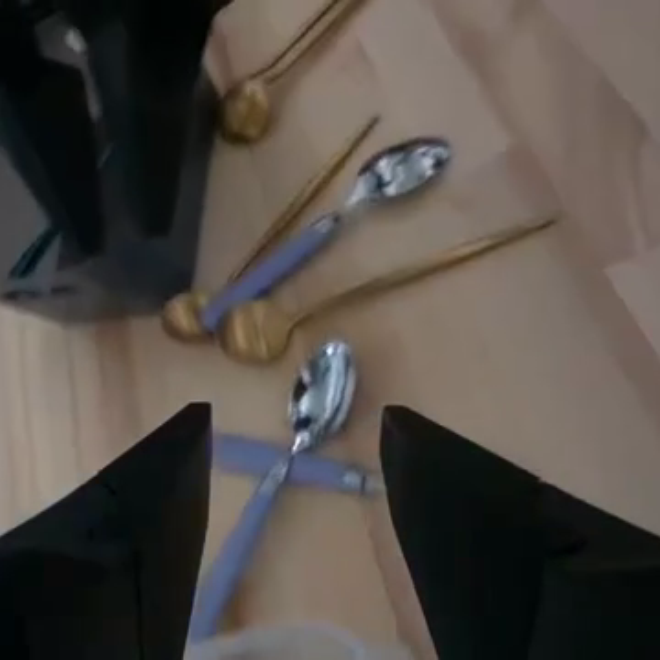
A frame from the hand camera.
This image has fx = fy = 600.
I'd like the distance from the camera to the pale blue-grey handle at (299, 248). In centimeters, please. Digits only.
32.0
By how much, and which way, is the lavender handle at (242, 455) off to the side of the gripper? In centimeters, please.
1.6 to the left
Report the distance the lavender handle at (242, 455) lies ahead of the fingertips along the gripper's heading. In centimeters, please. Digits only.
16.3
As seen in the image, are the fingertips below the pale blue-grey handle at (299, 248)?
yes
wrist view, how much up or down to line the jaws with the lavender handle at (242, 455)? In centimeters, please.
10.3 down
